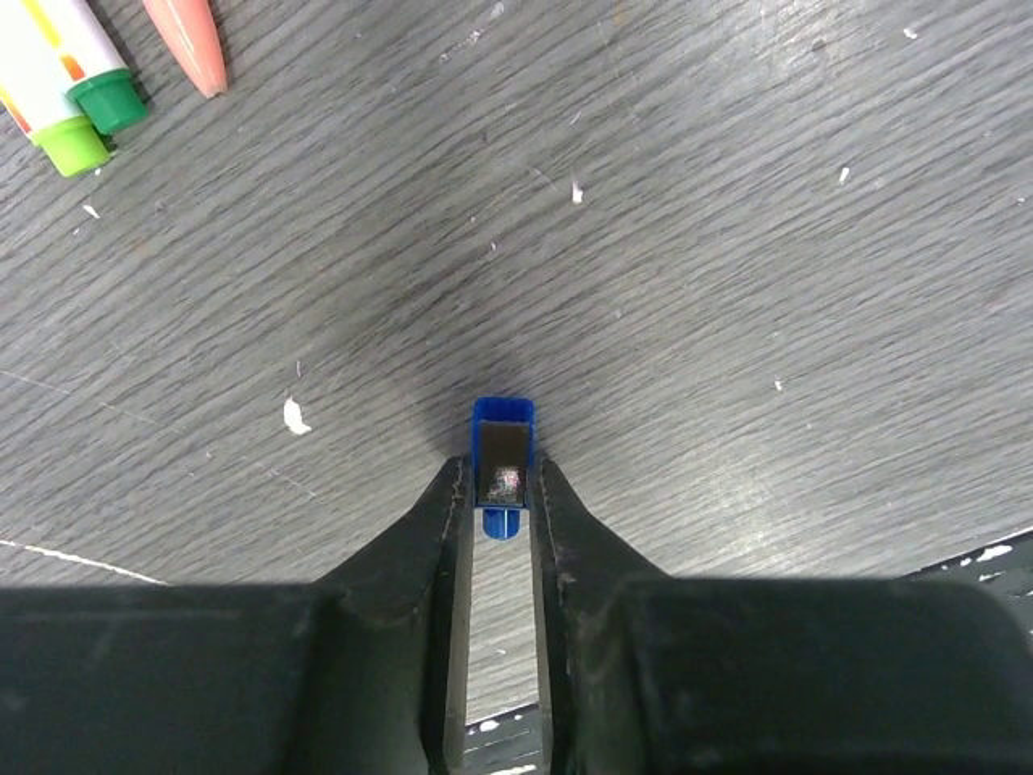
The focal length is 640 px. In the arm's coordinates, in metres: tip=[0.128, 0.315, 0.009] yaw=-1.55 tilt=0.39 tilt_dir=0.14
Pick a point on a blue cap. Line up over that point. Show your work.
Blue cap: at (501, 520)
Where the gripper would land: (498, 470)
Error right in the picture ≈ 0.001 m
Error up in the picture ≈ -0.008 m
Picture right, in the arm's axes = (cos(yaw), sin(yaw)) = (cos(-1.55), sin(-1.55)) = (0.021, -1.000)
Picture up, in the arm's axes = (-sin(yaw), cos(yaw)) = (1.000, 0.021)
Move = error right × picture right + error up × picture up = 0.001 × (0.021, -1.000) + (-0.008) × (1.000, 0.021) = (-0.008, -0.001) m
Goal = tip + move = (0.128, 0.315) + (-0.008, -0.001) = (0.120, 0.314) m
Distance to move = √((-0.008)² + (-0.001)²) = 0.008 m
Lined up to begin with (within 0.02 m)? 0.008 < 0.02, so yes
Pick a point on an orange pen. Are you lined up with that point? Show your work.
Orange pen: at (199, 44)
Where the gripper would land: (498, 470)
Error right in the picture ≈ -0.048 m
Error up in the picture ≈ 0.088 m
Picture right, in the arm's axes = (cos(yaw), sin(yaw)) = (cos(-1.55), sin(-1.55)) = (0.021, -1.000)
Picture up, in the arm's axes = (-sin(yaw), cos(yaw)) = (1.000, 0.021)
Move = error right × picture right + error up × picture up = -0.048 × (0.021, -1.000) + 0.088 × (1.000, 0.021) = (0.087, 0.050) m
Goal = tip + move = (0.128, 0.315) + (0.087, 0.050) = (0.215, 0.365) m
Distance to move = √(0.087² + 0.050²) = 0.100 m
Lined up (within 0.02 m)? 0.100 ≥ 0.02, so no
